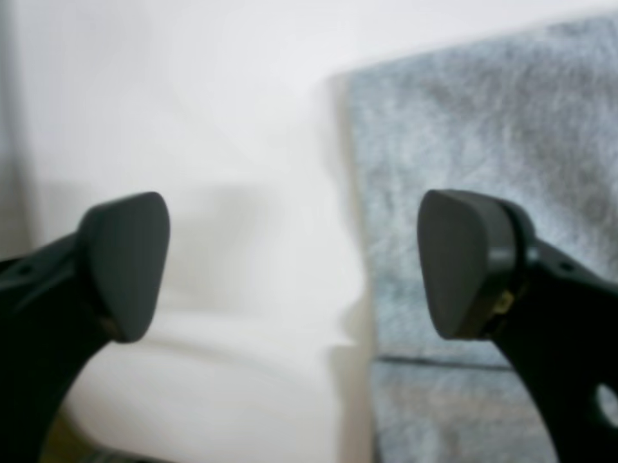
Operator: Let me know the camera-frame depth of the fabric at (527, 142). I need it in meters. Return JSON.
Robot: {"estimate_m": 0.165}
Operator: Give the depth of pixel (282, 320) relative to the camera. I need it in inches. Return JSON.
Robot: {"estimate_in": 9.0}
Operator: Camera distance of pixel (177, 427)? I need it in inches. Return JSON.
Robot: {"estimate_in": 10.8}
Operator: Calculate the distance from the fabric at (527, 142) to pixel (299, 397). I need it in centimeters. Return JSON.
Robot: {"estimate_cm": 20.3}
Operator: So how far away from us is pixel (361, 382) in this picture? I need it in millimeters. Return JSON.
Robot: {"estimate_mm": 221}
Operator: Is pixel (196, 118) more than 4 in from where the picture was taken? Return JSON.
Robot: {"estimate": true}
